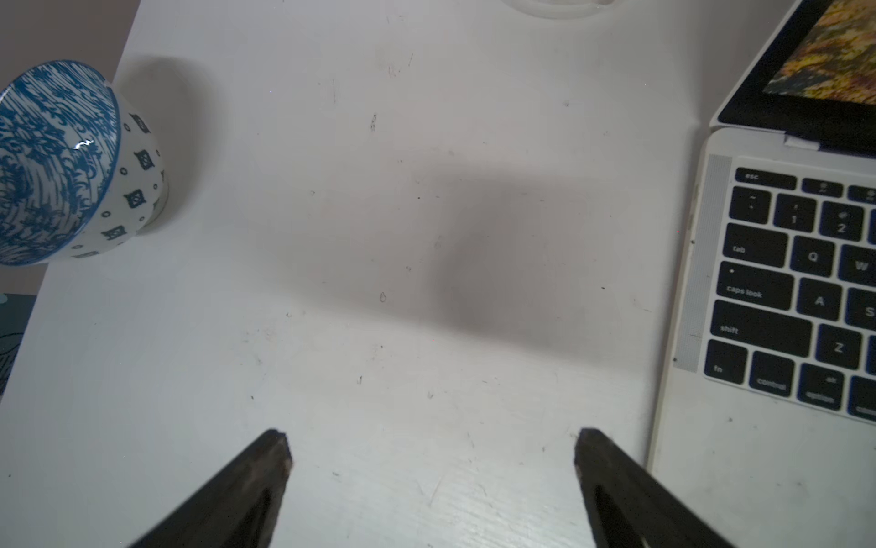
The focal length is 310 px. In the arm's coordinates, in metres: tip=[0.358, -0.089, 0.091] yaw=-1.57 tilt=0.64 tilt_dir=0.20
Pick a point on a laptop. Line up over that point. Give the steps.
Laptop: at (762, 453)
Going straight down, the gripper lands at: (454, 386)
Gap right in the picture ≈ 0.145 m
Gap up in the picture ≈ -0.023 m
Picture right, in the arm's axes = (cos(yaw), sin(yaw)) = (cos(-1.57), sin(-1.57)) = (0.001, -1.000)
Picture up, in the arm's axes = (-sin(yaw), cos(yaw)) = (1.000, 0.001)
Move = gap right · picture right + gap up · picture up = 0.145 · (0.001, -1.000) + (-0.023) · (1.000, 0.001) = (-0.023, -0.145) m
Target = tip + move = (0.358, -0.089) + (-0.023, -0.145) = (0.335, -0.234) m
Distance to move = √((-0.023)² + (-0.145)²) = 0.147 m
Lined up before the move (within 0.02 m)? 0.147 ≥ 0.02, so no
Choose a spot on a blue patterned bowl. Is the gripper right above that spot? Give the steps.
Blue patterned bowl: at (83, 189)
Going straight down, the gripper lands at: (454, 386)
Gap right in the picture ≈ -0.268 m
Gap up in the picture ≈ 0.124 m
Picture right, in the arm's axes = (cos(yaw), sin(yaw)) = (cos(-1.57), sin(-1.57)) = (0.001, -1.000)
Picture up, in the arm's axes = (-sin(yaw), cos(yaw)) = (1.000, 0.001)
Move = gap right · picture right + gap up · picture up = -0.268 · (0.001, -1.000) + 0.124 · (1.000, 0.001) = (0.124, 0.268) m
Target = tip + move = (0.358, -0.089) + (0.124, 0.268) = (0.482, 0.179) m
Distance to move = √(0.124² + 0.268²) = 0.295 m
Lined up (within 0.02 m)? 0.295 ≥ 0.02, so no
